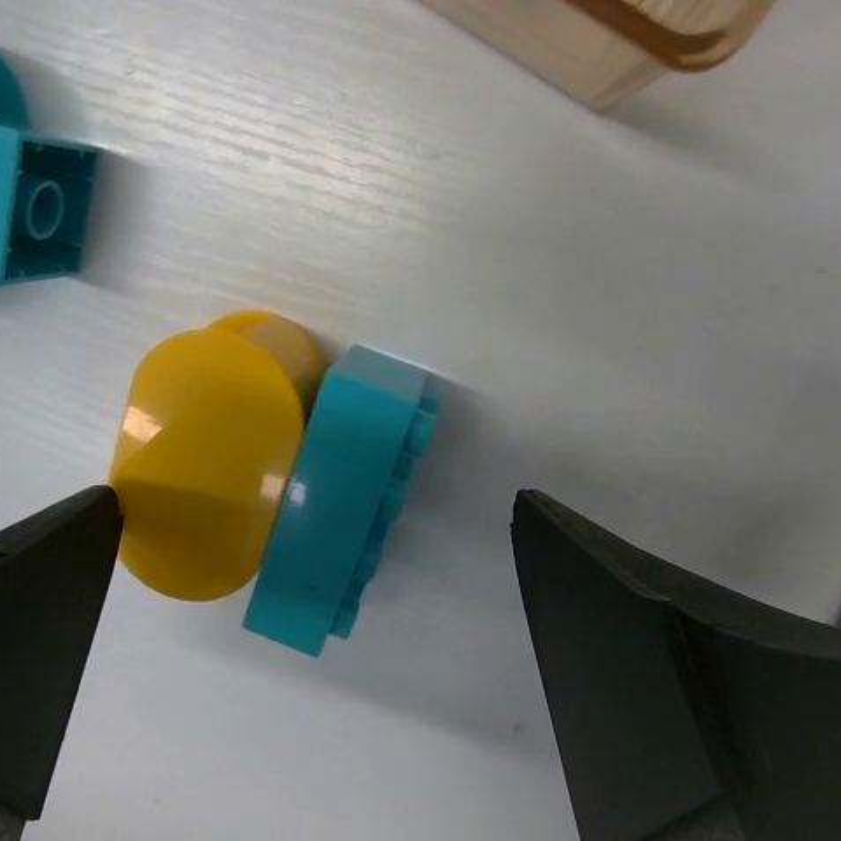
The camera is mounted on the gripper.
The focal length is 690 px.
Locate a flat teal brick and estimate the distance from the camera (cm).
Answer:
[340, 500], 14.0 centimetres
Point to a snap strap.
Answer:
I don't see any snap strap in this image.
